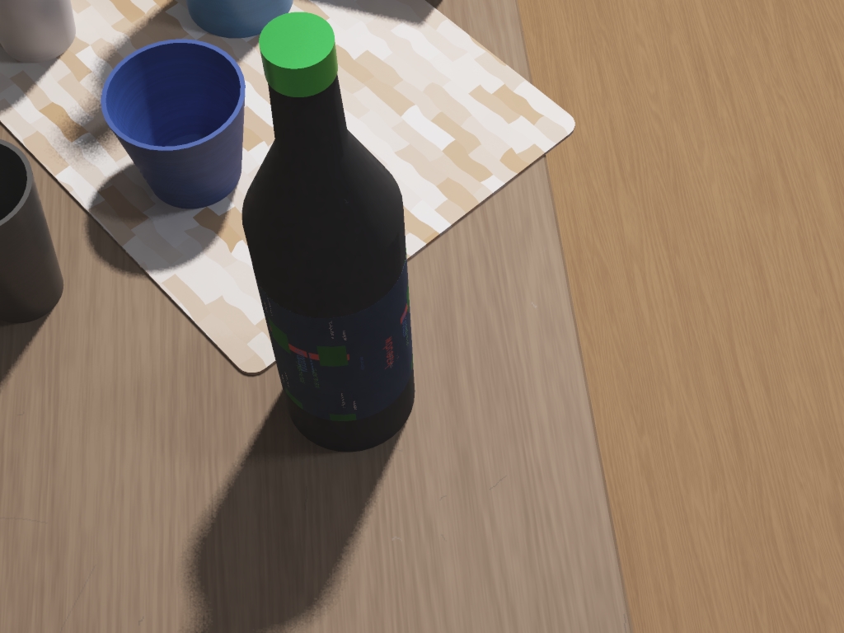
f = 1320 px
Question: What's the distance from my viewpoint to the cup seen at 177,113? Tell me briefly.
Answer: Approximately 860 mm.

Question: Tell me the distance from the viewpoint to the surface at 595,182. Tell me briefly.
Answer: Around 1763 mm.

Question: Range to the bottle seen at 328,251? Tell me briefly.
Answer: 594 mm or so.

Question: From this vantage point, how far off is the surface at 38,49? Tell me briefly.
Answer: I'd estimate 904 mm.

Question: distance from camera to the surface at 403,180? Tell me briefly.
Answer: The depth is 857 mm.

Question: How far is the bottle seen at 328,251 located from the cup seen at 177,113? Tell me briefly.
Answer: They're about 308 mm apart.

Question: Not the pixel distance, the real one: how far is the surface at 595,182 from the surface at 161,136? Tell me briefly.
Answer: My estimate is 986 mm.

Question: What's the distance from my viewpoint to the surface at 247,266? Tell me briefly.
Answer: 825 mm, roughly.

